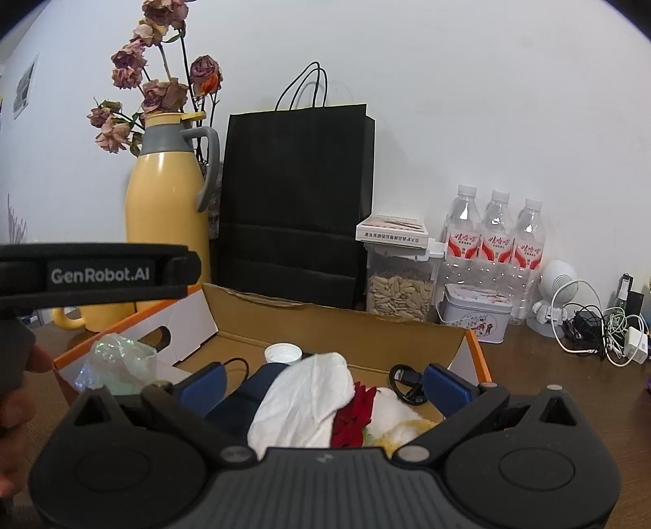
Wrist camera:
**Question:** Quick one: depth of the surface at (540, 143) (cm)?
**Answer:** It's roughly 40 cm from the lens.

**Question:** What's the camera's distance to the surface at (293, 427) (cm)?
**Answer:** Around 16 cm.

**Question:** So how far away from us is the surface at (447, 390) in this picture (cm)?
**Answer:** That's 11 cm.

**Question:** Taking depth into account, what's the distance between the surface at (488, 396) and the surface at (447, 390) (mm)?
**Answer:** Estimated: 31 mm.

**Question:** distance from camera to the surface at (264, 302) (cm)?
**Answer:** Roughly 35 cm.

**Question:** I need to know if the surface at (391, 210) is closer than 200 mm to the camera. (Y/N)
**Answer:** N

